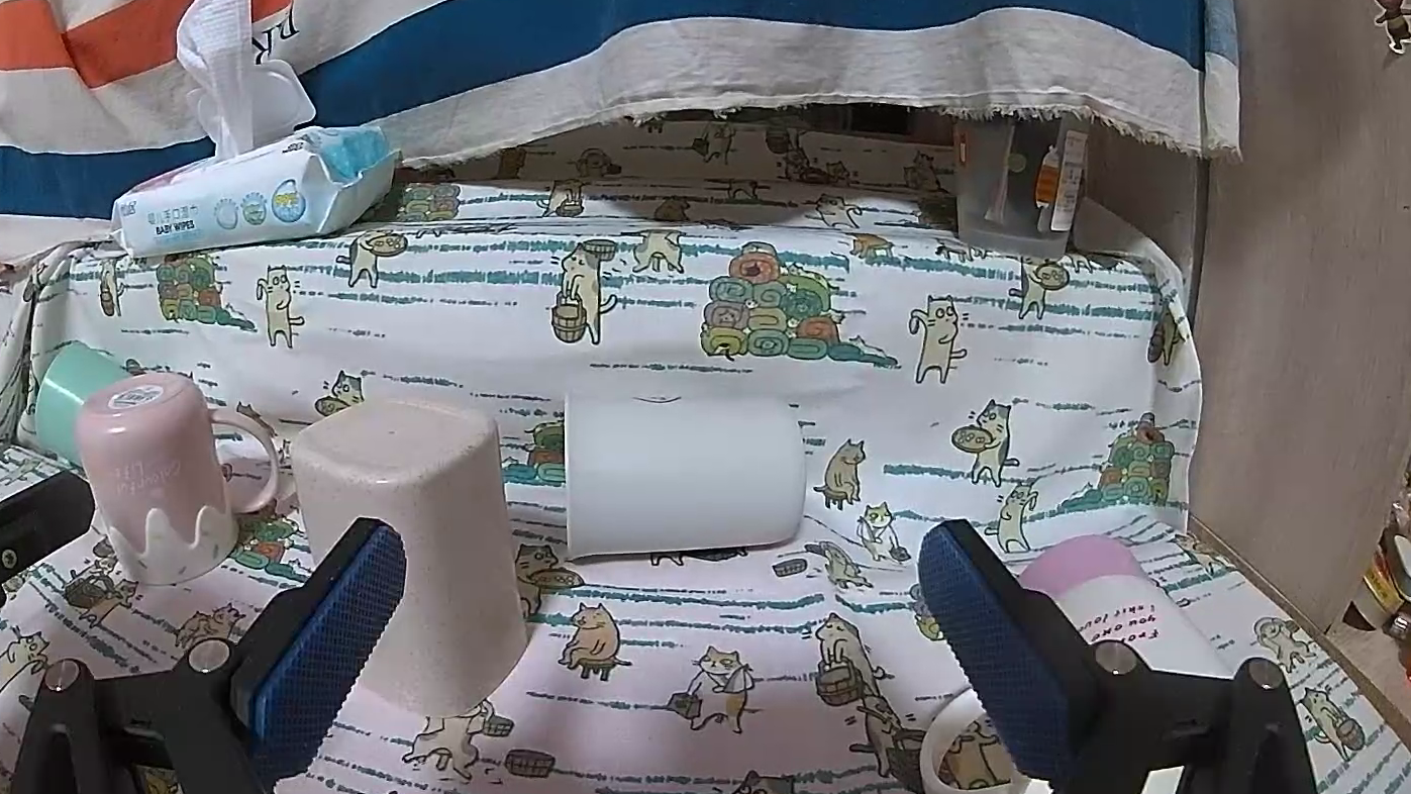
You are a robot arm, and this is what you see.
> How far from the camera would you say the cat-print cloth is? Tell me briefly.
0.170 m.
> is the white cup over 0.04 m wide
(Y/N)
Y
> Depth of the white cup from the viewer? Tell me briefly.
Roughly 0.270 m.
